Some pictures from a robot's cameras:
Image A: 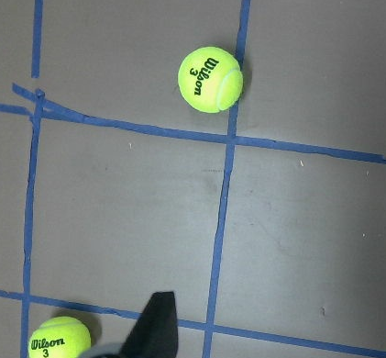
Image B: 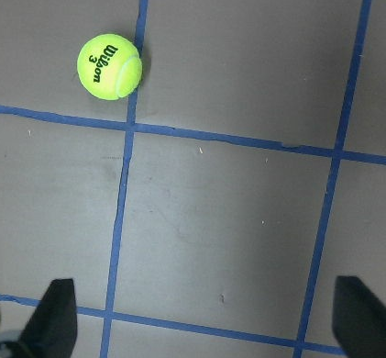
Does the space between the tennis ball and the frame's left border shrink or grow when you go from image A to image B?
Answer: shrink
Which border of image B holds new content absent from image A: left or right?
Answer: right
